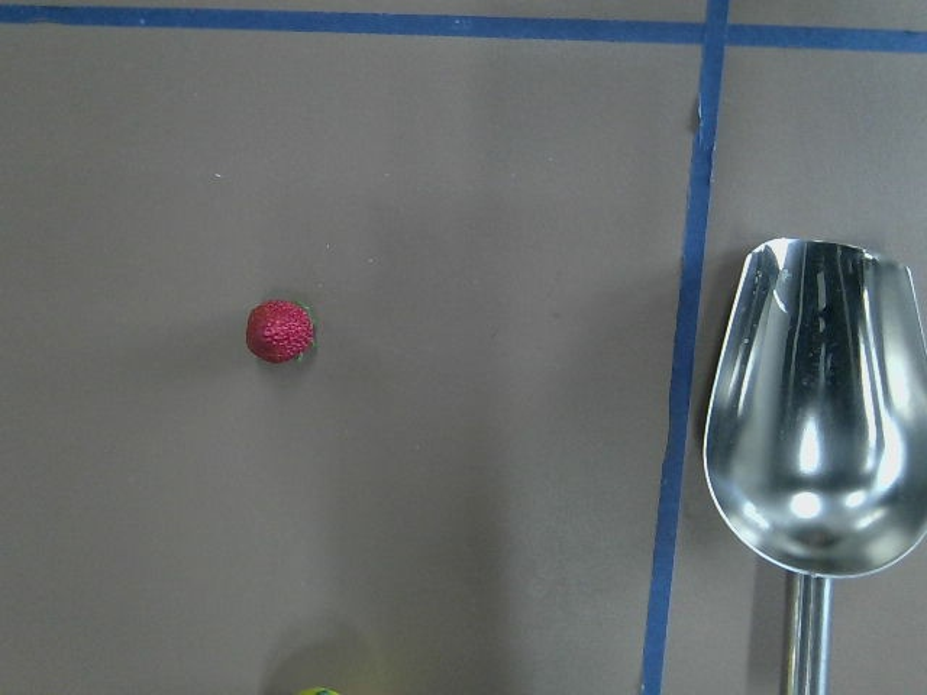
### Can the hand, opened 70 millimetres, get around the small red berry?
yes

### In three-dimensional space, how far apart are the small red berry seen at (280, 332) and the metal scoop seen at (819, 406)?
roughly 251 millimetres

